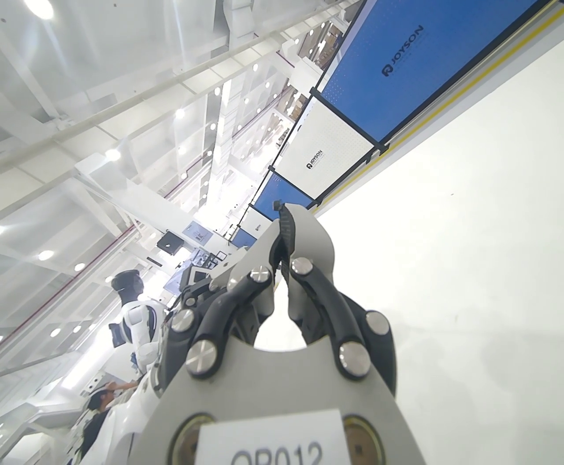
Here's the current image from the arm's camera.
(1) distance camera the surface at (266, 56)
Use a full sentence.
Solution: In this image, the depth of the surface at (266, 56) is roughly 682 centimeters.
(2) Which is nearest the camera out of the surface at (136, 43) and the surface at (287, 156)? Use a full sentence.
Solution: In this photo, of the surface at (136, 43) and the surface at (287, 156), the one closer to the camera is the surface at (287, 156).
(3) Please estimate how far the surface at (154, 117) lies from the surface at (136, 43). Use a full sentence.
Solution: From the surface at (154, 117) to the surface at (136, 43) it is 164 centimeters.
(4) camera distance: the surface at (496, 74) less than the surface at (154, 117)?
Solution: Yes
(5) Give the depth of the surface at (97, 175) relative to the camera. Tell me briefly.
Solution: The camera depth at the surface at (97, 175) is 392 centimeters.
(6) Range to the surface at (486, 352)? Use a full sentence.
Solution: From the viewpoint of this photo, the surface at (486, 352) is 16 centimeters away.
